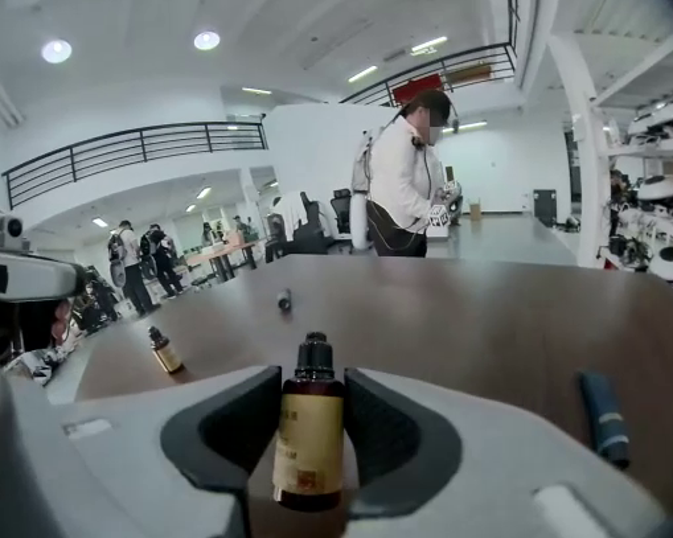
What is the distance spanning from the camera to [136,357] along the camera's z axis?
0.26 m

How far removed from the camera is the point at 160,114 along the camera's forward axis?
103.93 inches

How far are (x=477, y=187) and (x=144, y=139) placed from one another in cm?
736.6

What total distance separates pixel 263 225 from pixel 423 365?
4502mm

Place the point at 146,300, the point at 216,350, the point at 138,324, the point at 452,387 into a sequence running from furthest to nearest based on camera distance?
the point at 146,300
the point at 138,324
the point at 216,350
the point at 452,387

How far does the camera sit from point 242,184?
4.12m

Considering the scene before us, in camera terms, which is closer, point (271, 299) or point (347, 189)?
point (271, 299)

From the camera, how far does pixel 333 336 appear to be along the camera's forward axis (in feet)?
0.92

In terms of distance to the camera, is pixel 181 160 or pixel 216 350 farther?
pixel 181 160

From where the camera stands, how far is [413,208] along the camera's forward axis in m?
0.87

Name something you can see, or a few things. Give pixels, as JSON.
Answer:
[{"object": "amber bottle", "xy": [308, 424]}]

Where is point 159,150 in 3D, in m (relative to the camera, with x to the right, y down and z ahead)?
(-3.488, -2.434, 2.730)

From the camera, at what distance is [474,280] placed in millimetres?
348

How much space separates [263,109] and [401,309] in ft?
25.92

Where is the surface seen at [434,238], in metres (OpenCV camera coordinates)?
(1.636, -0.502, 3.182)

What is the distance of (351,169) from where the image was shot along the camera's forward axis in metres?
3.50

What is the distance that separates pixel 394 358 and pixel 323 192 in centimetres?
419.2

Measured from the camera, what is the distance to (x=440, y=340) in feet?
0.76
